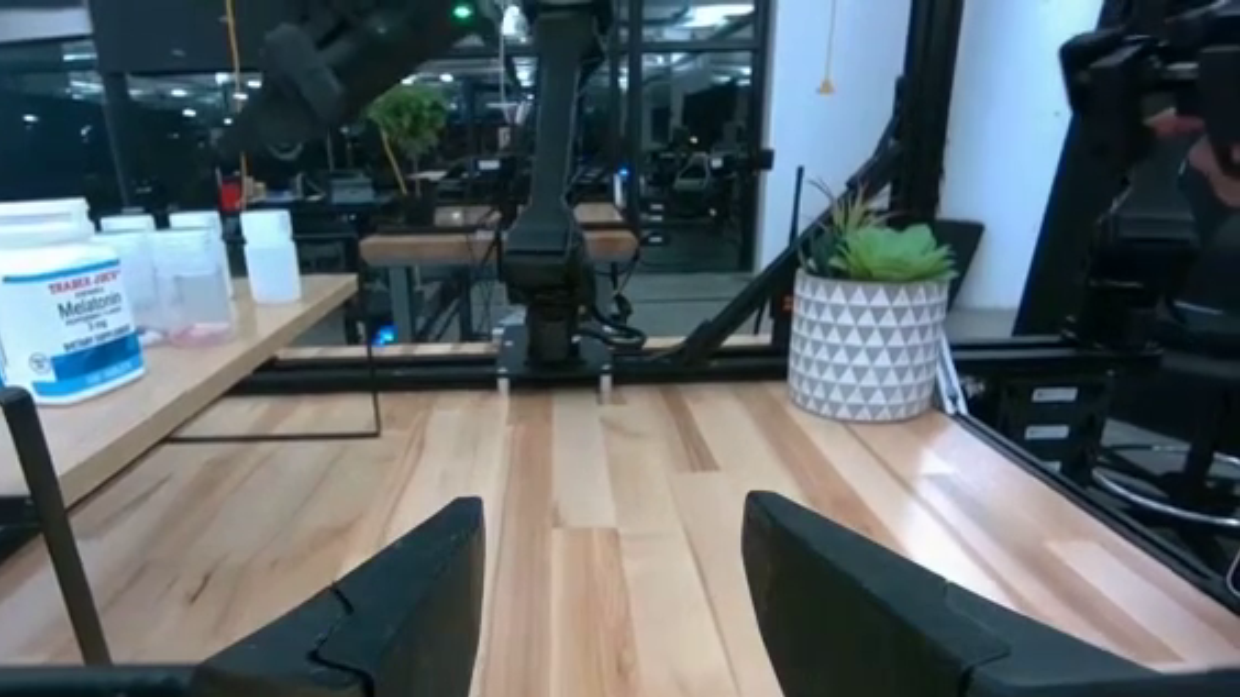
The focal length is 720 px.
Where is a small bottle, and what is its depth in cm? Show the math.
Location: (198, 317)
Edge pixels: (159, 293), (224, 280)
Span in the image = √((224 − 159)² + (293 − 280)²) = 66 px
Actual span ≈ 3.4 cm
Distance = focal length × actual span ÷ span in the image = 720 × 3.4 ÷ 66 = 37.1 cm
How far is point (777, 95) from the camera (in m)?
3.460
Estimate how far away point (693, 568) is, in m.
0.434
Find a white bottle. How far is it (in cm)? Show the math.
Location: (51, 295)
Edge pixels: (33, 224), (80, 400)
Span in the image = √((80 − 33)² + (400 − 224)²) = 182 px
Actual span ≈ 7.4 cm
Distance = focal length × actual span ÷ span in the image = 720 × 7.4 ÷ 182 = 29.3 cm
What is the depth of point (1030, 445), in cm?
74.2
